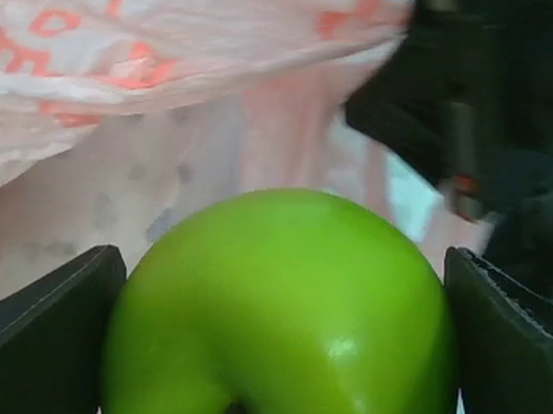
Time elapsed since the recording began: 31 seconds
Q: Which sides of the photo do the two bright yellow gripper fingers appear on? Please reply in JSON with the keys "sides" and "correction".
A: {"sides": ["left", "right"], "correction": "The gripper fingers are black, not bright yellow."}
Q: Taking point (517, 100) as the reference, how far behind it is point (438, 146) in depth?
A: 0.041 m
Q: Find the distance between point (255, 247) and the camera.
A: 0.109 m
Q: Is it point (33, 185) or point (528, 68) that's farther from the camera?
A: Point (33, 185)
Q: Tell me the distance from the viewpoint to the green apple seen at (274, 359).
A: 0.100 m
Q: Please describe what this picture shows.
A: A shiny green, apple-like object is positioned between two black gripper fingers, with whitish, plastic-looking material bearing reddish print behind it.
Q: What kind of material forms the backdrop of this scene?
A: Pale, plastic-looking sheeting with reddish print.
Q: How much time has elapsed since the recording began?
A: The elapsed time is 31 seconds.
